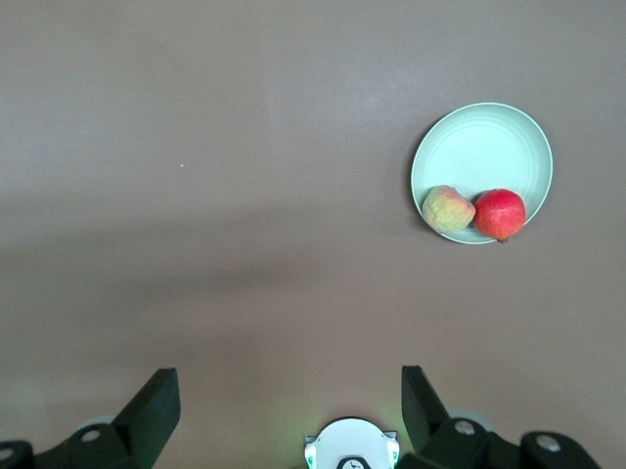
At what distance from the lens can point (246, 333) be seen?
0.704m

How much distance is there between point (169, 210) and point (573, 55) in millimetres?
694

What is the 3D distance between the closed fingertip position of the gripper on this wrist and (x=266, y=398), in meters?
0.633

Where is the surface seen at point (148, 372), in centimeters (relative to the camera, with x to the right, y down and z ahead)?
(-32.4, 26.5, 72.8)

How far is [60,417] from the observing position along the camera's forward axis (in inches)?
29.82

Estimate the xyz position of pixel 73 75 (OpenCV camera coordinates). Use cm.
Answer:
(-38.7, -25.8, 60.1)

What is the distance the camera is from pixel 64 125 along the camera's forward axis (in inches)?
24.38

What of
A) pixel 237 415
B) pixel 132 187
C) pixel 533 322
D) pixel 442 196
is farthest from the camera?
pixel 237 415

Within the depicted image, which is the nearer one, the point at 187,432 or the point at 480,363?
the point at 480,363

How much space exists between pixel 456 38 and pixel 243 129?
36.1 centimetres

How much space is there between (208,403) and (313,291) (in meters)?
0.315

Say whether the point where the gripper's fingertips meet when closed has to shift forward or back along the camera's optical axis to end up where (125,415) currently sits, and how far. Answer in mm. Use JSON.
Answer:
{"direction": "back", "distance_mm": 49}

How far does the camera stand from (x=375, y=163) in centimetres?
62.5

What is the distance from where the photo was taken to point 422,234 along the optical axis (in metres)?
0.653

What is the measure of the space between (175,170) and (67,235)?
0.770 feet

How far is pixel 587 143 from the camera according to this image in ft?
1.998

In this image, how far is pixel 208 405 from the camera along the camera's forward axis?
2.438ft

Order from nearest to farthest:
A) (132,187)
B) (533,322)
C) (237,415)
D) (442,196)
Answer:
(442,196) → (132,187) → (533,322) → (237,415)

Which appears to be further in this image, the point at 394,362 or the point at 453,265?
the point at 394,362

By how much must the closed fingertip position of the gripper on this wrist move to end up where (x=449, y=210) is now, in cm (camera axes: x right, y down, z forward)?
(21.5, -9.9, 41.2)

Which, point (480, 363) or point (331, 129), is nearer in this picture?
point (331, 129)

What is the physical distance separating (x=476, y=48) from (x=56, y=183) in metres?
0.724

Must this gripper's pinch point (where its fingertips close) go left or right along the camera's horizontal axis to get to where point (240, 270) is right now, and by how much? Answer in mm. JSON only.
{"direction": "left", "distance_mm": 123}

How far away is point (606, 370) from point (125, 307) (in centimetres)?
90.8

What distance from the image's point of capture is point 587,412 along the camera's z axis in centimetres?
72.9

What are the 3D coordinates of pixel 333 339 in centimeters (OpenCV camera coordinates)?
(3.3, 19.2, 70.3)

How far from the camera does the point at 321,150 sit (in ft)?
2.041
